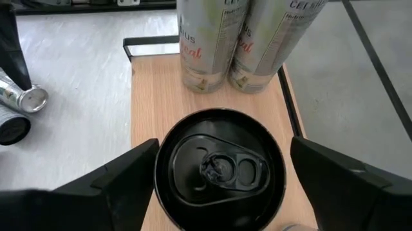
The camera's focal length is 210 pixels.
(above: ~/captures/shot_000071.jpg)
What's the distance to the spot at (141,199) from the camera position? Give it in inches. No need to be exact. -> about 3 inches
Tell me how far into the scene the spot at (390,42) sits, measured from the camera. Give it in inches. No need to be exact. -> about 63 inches
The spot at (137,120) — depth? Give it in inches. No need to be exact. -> about 10 inches
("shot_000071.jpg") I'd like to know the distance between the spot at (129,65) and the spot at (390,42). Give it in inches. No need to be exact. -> about 80 inches
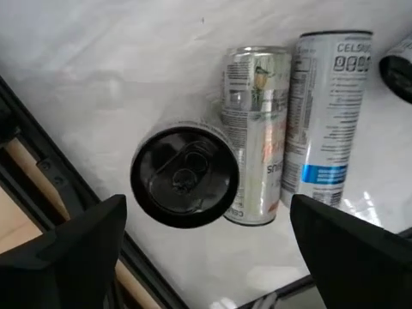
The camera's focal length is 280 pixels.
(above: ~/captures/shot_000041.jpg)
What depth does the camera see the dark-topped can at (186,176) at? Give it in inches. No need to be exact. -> about 5 inches
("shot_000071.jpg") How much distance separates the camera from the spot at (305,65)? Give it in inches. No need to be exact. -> about 58 inches
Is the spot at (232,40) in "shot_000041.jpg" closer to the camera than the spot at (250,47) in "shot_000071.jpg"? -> no
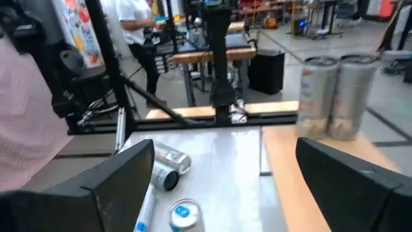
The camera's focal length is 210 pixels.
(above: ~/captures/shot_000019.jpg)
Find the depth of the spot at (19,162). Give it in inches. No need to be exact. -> about 72 inches
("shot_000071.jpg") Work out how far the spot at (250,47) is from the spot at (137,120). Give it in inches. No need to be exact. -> about 6 inches
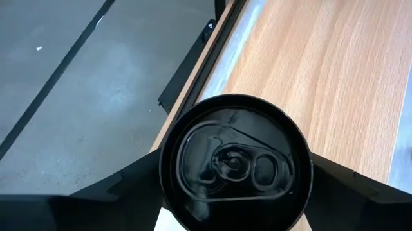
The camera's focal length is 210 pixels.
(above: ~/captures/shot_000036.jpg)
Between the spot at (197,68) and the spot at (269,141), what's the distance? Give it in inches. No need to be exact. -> about 14 inches
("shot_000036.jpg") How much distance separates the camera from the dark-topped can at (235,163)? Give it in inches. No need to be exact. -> about 3 inches
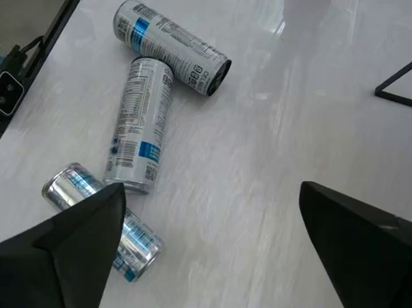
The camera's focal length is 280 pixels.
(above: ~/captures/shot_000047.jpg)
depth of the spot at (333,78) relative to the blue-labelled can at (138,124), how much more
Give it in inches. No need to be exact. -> about 4 inches
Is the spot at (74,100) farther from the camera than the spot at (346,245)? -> yes
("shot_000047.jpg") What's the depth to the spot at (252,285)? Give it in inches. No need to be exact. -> about 12 inches
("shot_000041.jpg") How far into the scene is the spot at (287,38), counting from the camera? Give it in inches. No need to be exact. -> about 10 inches
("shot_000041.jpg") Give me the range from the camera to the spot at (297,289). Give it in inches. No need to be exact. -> about 14 inches
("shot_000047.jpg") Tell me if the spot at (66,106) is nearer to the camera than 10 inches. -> no
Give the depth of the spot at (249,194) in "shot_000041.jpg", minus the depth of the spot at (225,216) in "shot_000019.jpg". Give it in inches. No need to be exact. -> -8 inches
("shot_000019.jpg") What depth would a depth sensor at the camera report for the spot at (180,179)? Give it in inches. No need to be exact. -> about 22 inches
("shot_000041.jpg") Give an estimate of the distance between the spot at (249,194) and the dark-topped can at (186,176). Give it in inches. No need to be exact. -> about 5 inches
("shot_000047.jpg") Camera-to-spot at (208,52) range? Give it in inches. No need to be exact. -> about 13 inches
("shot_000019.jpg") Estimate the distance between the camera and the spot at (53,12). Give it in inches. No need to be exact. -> about 95 inches
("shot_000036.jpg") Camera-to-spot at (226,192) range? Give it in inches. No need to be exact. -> about 3 inches
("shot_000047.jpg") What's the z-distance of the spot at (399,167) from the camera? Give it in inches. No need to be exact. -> about 15 inches
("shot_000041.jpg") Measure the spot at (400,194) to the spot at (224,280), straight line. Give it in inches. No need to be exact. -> about 9 inches
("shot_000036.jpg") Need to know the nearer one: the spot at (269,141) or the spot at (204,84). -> the spot at (269,141)
